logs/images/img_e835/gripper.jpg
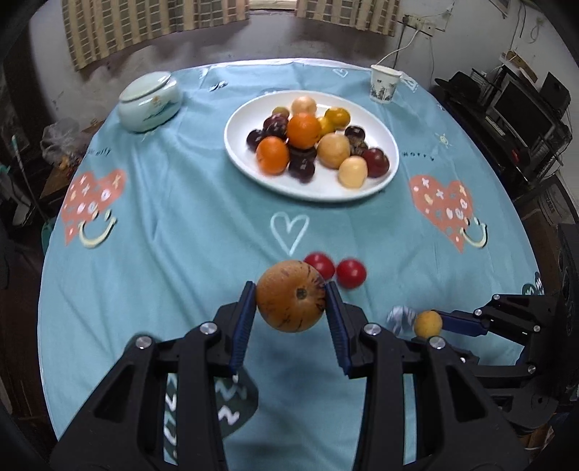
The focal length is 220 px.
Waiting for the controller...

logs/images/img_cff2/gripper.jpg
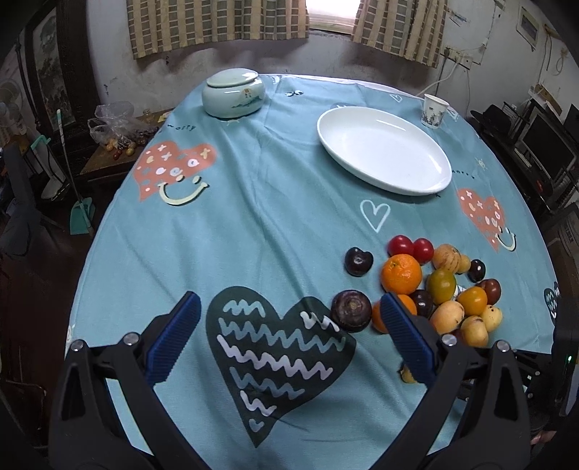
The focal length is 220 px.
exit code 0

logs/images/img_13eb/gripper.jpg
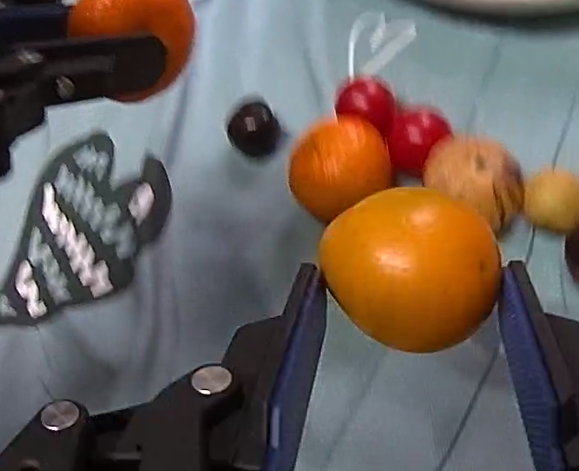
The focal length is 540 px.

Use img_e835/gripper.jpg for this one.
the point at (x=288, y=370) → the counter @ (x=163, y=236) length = 20 centimeters
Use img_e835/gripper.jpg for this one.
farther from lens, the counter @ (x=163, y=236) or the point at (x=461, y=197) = The point at (x=461, y=197)
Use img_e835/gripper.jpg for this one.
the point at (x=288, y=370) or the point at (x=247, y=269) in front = The point at (x=288, y=370)
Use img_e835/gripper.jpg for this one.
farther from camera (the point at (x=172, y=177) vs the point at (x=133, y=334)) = The point at (x=172, y=177)
